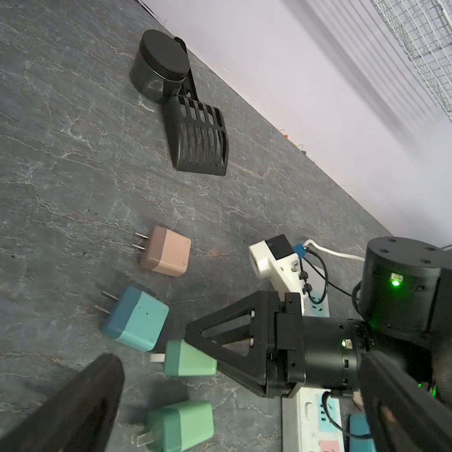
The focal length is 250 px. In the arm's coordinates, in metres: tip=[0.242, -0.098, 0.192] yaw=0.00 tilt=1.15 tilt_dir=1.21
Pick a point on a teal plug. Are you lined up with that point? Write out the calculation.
Teal plug: at (137, 322)
Spot straight below the gripper: (107, 380)
Offset right in the picture ≈ 0.008 m
Offset up in the picture ≈ 0.041 m
Picture right, in the arm's axes = (cos(yaw), sin(yaw)) = (cos(0.00), sin(0.00)) = (1.000, 0.000)
Picture up, in the arm's axes = (-sin(yaw), cos(yaw)) = (0.000, 1.000)
Move = offset right × picture right + offset up × picture up = 0.008 × (1.000, 0.000) + 0.041 × (0.000, 1.000) = (0.008, 0.041) m
Target = tip + move = (0.242, -0.098) + (0.008, 0.041) = (0.250, -0.057) m
Length of the move = √(0.008² + 0.041²) = 0.042 m
Lined up (within 0.02 m)? 0.042 ≥ 0.02, so no
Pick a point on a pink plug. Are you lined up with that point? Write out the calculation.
Pink plug: at (165, 253)
Spot straight below the gripper: (107, 380)
Offset right in the picture ≈ 0.023 m
Offset up in the picture ≈ 0.107 m
Picture right, in the arm's axes = (cos(yaw), sin(yaw)) = (cos(0.00), sin(0.00)) = (1.000, 0.000)
Picture up, in the arm's axes = (-sin(yaw), cos(yaw)) = (0.000, 1.000)
Move = offset right × picture right + offset up × picture up = 0.023 × (1.000, 0.000) + 0.107 × (0.000, 1.000) = (0.023, 0.107) m
Target = tip + move = (0.242, -0.098) + (0.023, 0.107) = (0.265, 0.009) m
Length of the move = √(0.023² + 0.107²) = 0.109 m
Lined up (within 0.02 m)? 0.109 ≥ 0.02, so no
